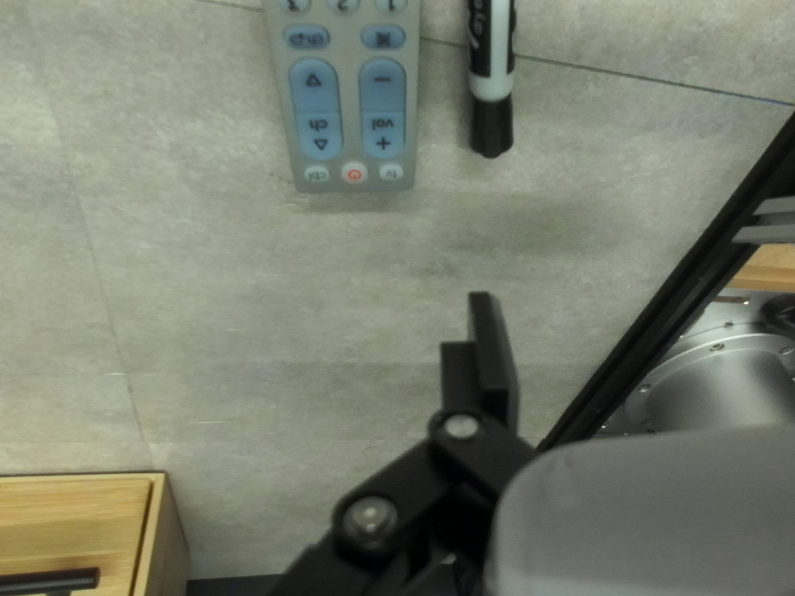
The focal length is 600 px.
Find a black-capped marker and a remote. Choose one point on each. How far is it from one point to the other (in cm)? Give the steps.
Black-capped marker: pixel (491, 88), depth ≈ 21.2 cm
Remote: pixel (354, 100), depth ≈ 20.3 cm
Gap across the image ≈ 4.8 cm
Depth gap = 21.2 - 20.3 = 0.9 cm
Distance = √(gap across the image² + depth gap²) = √(4.8² + 0.9²) = 4.9 cm
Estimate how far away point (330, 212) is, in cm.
26.9
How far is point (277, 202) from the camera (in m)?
0.26
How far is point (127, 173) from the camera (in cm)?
23.9
